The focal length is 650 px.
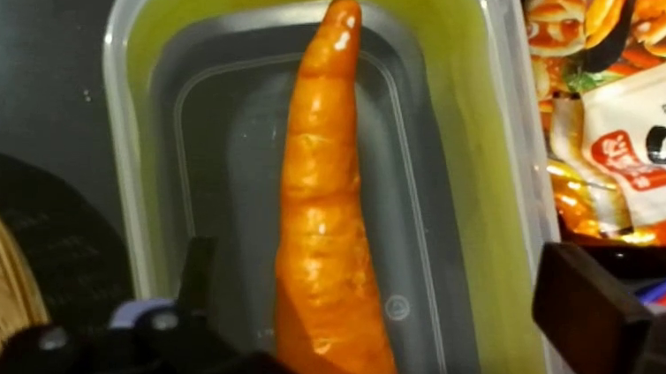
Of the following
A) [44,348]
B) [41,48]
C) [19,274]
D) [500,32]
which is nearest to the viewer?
[44,348]

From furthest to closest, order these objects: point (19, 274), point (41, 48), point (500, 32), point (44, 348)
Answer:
1. point (41, 48)
2. point (500, 32)
3. point (19, 274)
4. point (44, 348)

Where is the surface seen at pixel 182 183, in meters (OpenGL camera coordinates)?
(-0.054, 0.001, -0.227)

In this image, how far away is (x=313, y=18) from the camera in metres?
0.230

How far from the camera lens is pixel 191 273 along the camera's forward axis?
0.137 meters

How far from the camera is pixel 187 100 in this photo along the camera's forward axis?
0.229 metres

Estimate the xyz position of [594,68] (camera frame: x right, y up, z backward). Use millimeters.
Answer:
(85, 39, -225)

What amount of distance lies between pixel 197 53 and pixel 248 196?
0.054m

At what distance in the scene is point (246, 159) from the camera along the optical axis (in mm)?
232

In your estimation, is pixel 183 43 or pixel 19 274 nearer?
pixel 19 274

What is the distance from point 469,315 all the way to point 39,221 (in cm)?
15.5

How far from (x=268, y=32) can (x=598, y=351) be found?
0.491ft

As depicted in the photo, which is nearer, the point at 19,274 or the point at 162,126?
the point at 19,274

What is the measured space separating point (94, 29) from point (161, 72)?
0.031m

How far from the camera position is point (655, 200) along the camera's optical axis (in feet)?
0.691

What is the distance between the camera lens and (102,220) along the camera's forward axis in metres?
0.222

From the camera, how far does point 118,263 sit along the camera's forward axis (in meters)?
0.223

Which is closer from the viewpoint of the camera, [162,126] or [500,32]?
[500,32]

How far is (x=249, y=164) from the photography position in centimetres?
23.3

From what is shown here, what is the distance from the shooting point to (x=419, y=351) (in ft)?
0.788

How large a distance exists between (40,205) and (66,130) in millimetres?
28

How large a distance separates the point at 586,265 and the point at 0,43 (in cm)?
19.8

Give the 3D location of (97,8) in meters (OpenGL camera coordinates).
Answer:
(-0.084, 0.064, -0.226)
